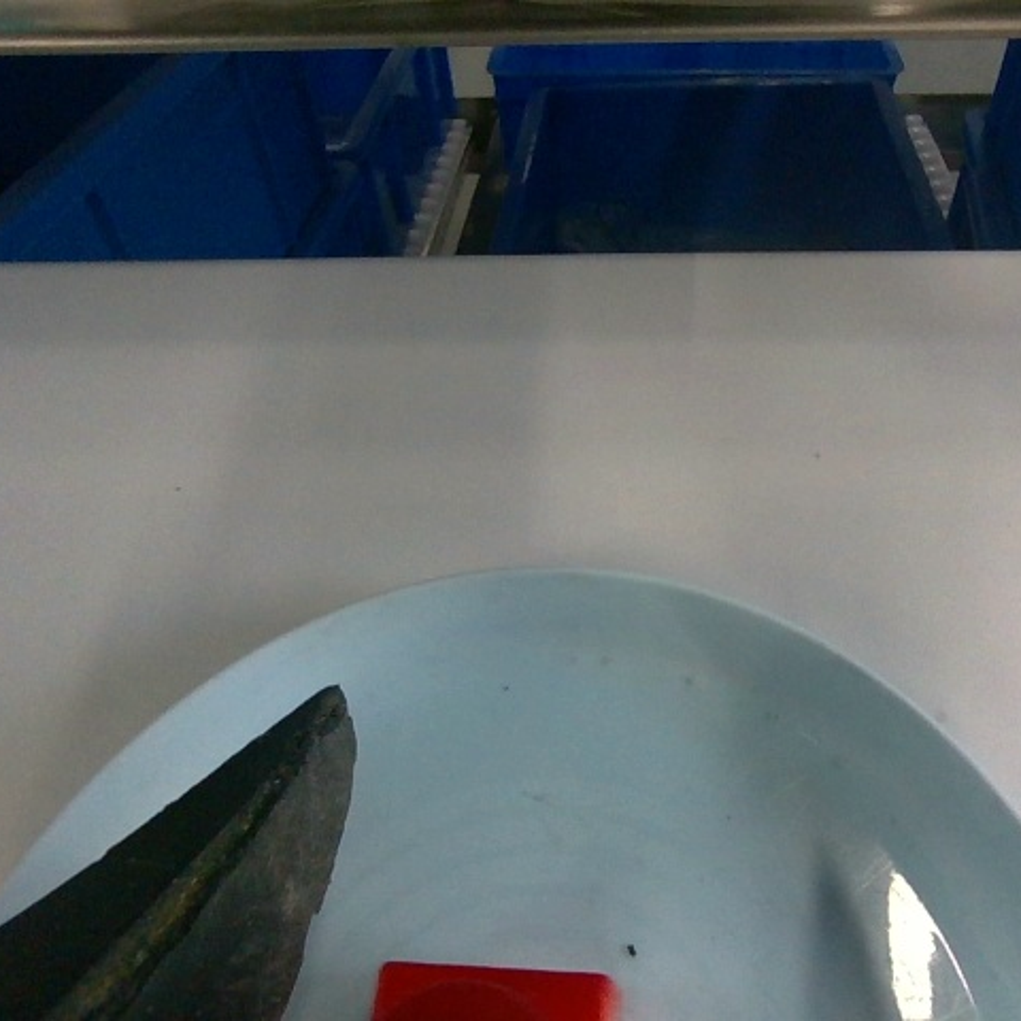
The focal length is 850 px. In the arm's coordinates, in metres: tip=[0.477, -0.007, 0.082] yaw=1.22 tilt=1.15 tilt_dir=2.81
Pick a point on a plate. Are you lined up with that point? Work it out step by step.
Plate: pixel (639, 766)
Spot straight below the gripper: (694, 858)
Error right in the picture ≈ -0.010 m
Error up in the picture ≈ 0.016 m
Picture right, in the arm's axes = (cos(yaw), sin(yaw)) = (cos(1.22), sin(1.22)) = (0.344, 0.939)
Picture up, in the arm's axes = (-sin(yaw), cos(yaw)) = (-0.939, 0.344)
Move = error right × picture right + error up × picture up = -0.010 × (0.344, 0.939) + 0.016 × (-0.939, 0.344) = (-0.018, -0.004) m
Target = tip + move = (0.477, -0.007) + (-0.018, -0.004) = (0.459, -0.011) m
Distance to move = √((-0.018)² + (-0.004)²) = 0.018 m
Lined up (within 0.02 m)? 0.018 < 0.02, so yes
